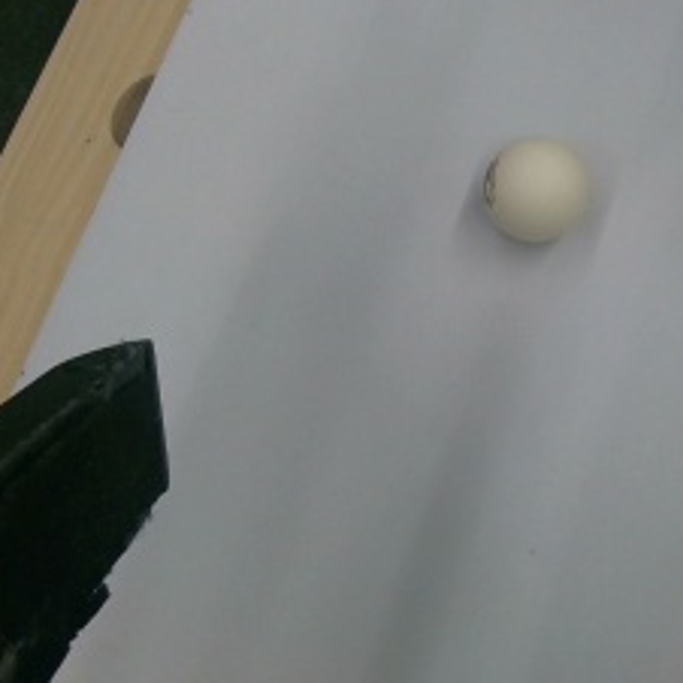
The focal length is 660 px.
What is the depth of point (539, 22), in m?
0.298
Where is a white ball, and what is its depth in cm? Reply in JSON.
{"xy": [536, 182], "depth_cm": 23.9}
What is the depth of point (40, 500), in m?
0.063
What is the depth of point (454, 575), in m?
0.246
